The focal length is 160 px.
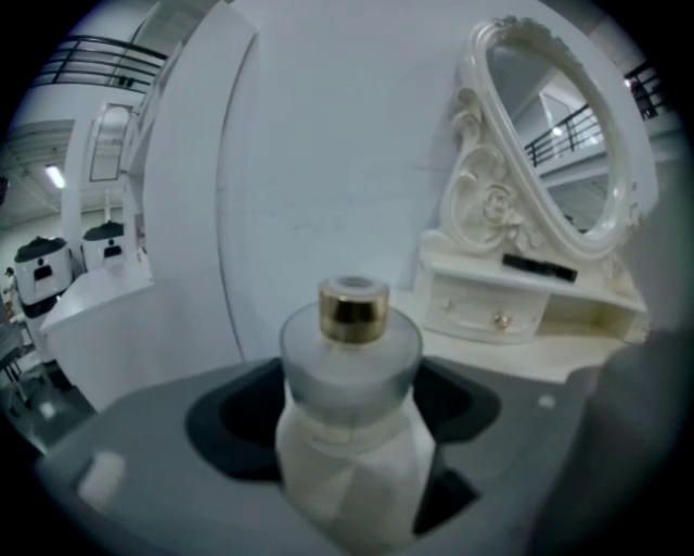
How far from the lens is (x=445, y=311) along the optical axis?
176 mm

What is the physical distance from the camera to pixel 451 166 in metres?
0.251

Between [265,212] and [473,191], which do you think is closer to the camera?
[473,191]

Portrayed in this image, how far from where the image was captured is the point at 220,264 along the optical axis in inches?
19.90

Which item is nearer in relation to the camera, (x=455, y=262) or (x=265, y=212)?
(x=455, y=262)

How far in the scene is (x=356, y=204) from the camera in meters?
0.330

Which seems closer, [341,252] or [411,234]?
[411,234]

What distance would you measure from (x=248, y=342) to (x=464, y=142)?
879mm

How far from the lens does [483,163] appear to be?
0.195 meters

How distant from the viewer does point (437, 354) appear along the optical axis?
6.25 inches

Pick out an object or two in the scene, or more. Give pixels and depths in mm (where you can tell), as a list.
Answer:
- small drawer (493, 308): 144 mm
- bottle (349, 376)

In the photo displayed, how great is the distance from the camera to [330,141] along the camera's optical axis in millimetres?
306

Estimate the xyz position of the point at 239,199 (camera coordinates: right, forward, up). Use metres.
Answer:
(-0.332, 0.419, 0.240)

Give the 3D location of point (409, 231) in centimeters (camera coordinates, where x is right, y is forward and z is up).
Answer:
(12.4, 31.2, 9.3)

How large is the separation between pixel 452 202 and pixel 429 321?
20.0 centimetres

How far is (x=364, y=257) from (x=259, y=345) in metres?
0.531

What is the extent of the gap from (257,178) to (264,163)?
0.046 metres

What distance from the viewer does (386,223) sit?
32.1 cm
